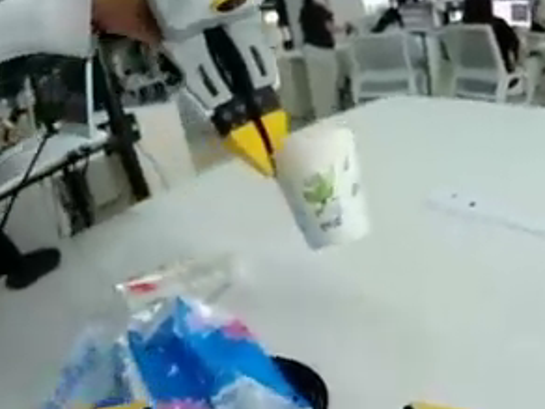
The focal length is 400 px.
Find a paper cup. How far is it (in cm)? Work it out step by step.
Position in the image: (318, 176)
Endpoints: (310, 130), (331, 245)
Span in the image = sqrt((331 - 310)^2 + (245 - 130)^2) = 117 px
True span ≈ 8.9 cm
Distance from the camera = focal length * true span / span in the image = 400 * 8.9 / 117 = 30.4 cm
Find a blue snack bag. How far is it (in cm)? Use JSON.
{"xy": [215, 391], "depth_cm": 19.9}
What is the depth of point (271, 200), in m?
0.58
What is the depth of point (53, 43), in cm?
27.5
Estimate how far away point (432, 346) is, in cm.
27.0
